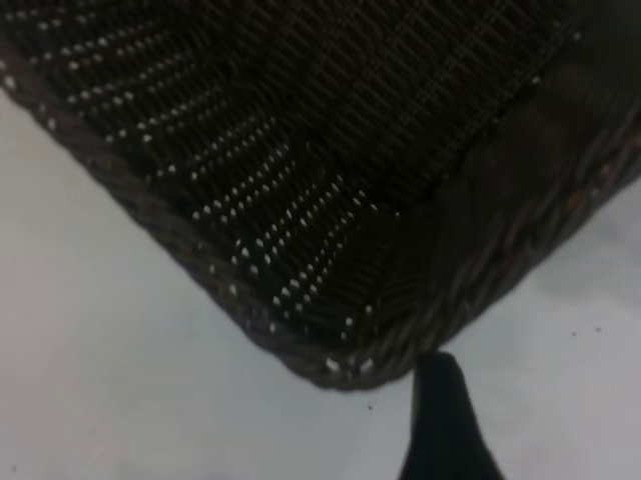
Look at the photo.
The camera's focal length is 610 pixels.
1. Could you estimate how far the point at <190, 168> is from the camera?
~9.3 inches
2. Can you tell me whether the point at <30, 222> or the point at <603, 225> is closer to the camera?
the point at <603, 225>
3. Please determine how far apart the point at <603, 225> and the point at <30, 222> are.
~12.7 inches
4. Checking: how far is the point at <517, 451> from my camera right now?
~11.6 inches
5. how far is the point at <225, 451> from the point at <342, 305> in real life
~7.3 inches
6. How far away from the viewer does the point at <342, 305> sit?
~8.6 inches
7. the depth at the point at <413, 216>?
~10.6 inches
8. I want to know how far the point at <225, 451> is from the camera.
~14.3 inches
